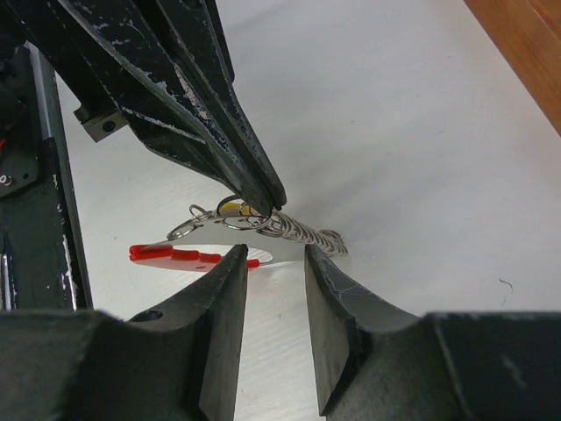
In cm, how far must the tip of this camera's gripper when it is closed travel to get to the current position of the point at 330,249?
9.2

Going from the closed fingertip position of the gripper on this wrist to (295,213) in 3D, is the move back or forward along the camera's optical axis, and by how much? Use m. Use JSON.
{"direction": "forward", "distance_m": 0.127}

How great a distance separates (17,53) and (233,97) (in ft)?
1.382

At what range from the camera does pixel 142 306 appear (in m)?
0.281

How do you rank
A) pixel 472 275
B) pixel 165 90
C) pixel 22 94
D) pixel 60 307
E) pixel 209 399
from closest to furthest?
1. pixel 209 399
2. pixel 165 90
3. pixel 472 275
4. pixel 60 307
5. pixel 22 94

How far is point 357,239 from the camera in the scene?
0.261 metres

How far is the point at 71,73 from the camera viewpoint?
5.64 inches

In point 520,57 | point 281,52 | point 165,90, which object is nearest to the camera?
point 165,90

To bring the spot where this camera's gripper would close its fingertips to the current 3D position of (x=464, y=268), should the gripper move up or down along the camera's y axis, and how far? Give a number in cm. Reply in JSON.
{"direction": "down", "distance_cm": 2.3}

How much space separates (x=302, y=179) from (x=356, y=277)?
9.0 cm

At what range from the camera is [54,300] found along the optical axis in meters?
0.297

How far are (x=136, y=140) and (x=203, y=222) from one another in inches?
9.21

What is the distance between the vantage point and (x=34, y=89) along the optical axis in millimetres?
378

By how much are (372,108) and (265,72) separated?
0.358 ft

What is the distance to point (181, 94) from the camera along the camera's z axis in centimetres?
11.6

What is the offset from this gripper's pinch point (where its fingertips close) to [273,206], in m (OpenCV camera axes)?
(-0.001, -0.019, -0.018)

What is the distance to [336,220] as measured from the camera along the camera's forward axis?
268mm

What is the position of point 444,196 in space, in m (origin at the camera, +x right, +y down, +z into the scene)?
(0.124, -0.011, 0.256)

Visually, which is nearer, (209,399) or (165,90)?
(209,399)

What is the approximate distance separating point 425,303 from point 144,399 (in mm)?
231

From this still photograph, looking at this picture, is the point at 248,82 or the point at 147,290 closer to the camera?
the point at 147,290

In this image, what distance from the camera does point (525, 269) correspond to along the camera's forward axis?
9.09 inches

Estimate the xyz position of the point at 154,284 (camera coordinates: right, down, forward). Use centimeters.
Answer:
(-10.5, 6.1, 28.5)

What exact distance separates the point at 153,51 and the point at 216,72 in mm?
21

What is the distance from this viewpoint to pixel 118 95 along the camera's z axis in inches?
5.53

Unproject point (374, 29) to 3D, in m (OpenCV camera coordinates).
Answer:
(0.087, -0.168, 0.314)
